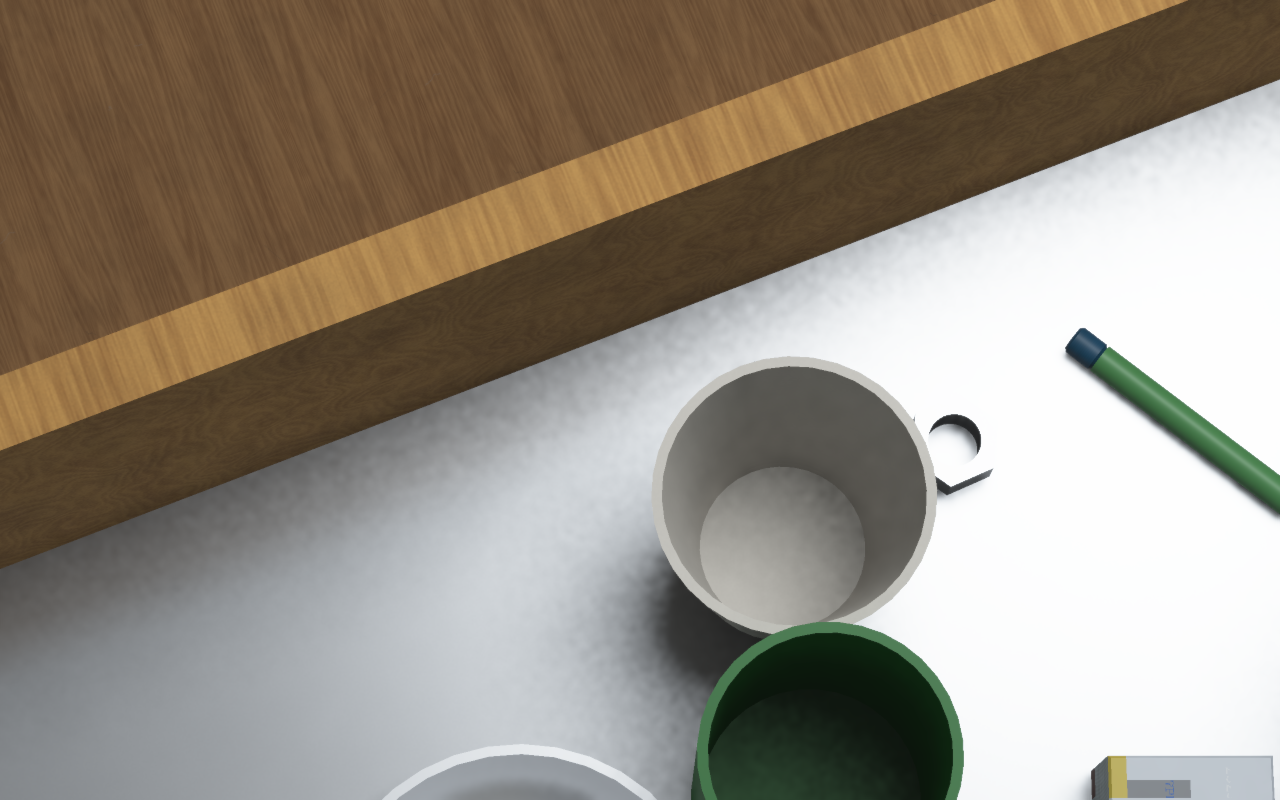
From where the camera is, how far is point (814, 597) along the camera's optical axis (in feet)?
3.283

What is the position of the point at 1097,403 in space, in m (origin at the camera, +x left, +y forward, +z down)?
(-0.144, 1.019, 0.001)

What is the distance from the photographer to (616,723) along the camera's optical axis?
996mm

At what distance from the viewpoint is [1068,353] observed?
1018 millimetres

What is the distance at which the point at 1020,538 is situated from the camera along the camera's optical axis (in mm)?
1009

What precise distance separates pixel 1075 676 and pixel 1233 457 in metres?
0.084

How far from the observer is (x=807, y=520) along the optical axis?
1007 mm

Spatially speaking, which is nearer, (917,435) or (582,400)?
(917,435)

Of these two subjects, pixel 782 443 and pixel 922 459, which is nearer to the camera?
pixel 922 459

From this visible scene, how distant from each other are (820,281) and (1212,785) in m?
0.202

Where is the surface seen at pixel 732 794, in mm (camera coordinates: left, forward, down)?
(-28, 987, 120)

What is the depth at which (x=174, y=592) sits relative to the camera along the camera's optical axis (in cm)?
100.5

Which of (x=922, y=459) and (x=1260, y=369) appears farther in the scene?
(x=1260, y=369)

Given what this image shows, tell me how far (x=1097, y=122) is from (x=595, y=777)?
255 millimetres

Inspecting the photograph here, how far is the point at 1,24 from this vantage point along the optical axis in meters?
1.972

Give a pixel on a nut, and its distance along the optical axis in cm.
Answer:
(978,429), 100.4 cm

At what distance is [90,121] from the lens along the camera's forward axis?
195.8cm

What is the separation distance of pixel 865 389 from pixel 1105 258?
133 millimetres
